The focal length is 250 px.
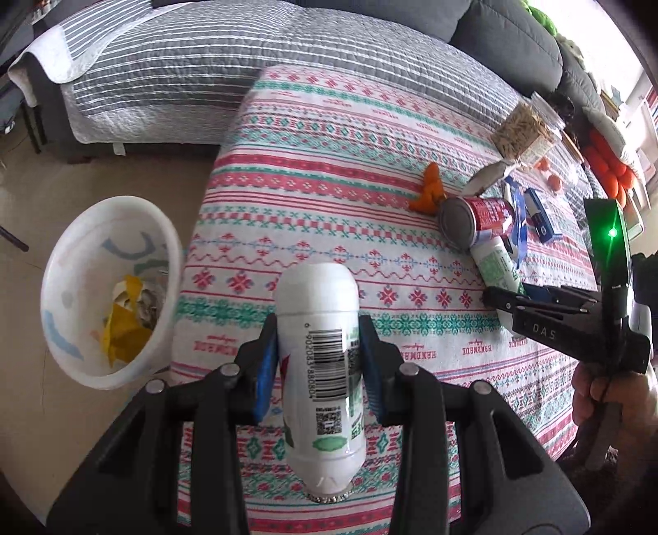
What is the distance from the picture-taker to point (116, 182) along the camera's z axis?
52.9 cm

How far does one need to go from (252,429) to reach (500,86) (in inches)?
35.02

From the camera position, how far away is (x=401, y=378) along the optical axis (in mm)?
73

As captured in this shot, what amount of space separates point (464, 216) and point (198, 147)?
574 mm

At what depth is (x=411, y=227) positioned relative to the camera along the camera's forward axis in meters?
0.228

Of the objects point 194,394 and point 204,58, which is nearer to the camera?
point 194,394

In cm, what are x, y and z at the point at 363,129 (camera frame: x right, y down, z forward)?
(5.5, -15.9, 28.0)

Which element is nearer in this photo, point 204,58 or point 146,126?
point 204,58

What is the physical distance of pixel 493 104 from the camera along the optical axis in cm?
36.3

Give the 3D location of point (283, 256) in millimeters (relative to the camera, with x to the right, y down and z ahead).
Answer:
(-26, -2, 190)

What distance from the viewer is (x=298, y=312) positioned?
98mm

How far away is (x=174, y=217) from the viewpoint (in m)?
0.526

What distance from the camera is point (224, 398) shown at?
6.3 cm

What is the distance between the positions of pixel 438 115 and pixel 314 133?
0.241 metres

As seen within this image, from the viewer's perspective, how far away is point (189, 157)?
60.3cm

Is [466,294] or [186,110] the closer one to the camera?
[466,294]

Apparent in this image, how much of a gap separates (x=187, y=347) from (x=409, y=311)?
169 millimetres
